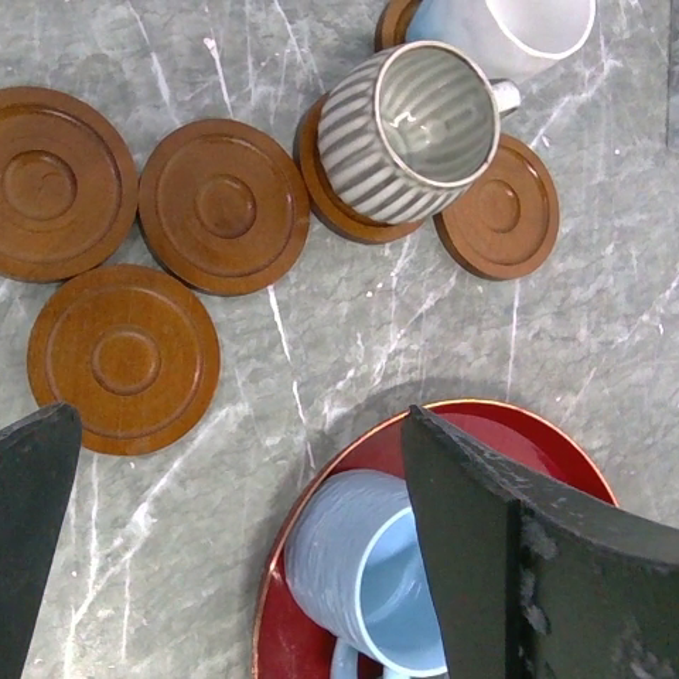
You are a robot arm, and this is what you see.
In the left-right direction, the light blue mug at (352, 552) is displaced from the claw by 0.052 m to the right.
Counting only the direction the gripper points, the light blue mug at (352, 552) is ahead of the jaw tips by 0.034 m.
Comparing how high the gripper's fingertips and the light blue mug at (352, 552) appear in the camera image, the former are higher.
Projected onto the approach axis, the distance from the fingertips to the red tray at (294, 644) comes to 0.011 m.
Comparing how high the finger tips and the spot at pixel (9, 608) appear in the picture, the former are higher.
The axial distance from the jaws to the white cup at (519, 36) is 0.306 m.
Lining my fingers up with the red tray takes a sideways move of 0.026 m to the right.
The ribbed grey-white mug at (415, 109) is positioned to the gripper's right.
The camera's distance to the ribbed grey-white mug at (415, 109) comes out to 0.385 m.
